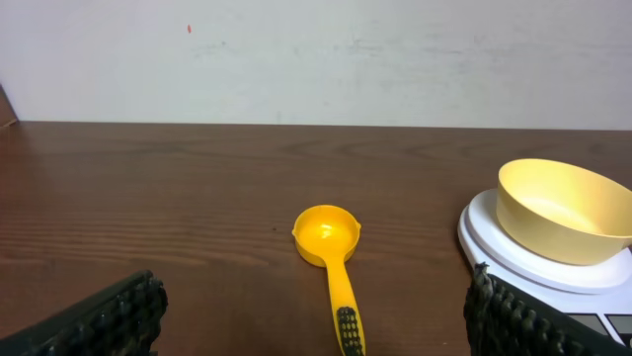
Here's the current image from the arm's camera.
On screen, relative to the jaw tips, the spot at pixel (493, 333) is lower.
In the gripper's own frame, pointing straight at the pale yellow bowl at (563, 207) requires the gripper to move down.
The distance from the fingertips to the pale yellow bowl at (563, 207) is 0.344 m.
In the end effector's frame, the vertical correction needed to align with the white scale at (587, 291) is 0.125 m down.
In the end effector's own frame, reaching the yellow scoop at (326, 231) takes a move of 0.009 m right, 0.134 m down and 0.218 m forward.
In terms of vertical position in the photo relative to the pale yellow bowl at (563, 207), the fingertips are further down.
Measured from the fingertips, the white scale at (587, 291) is 0.282 m away.
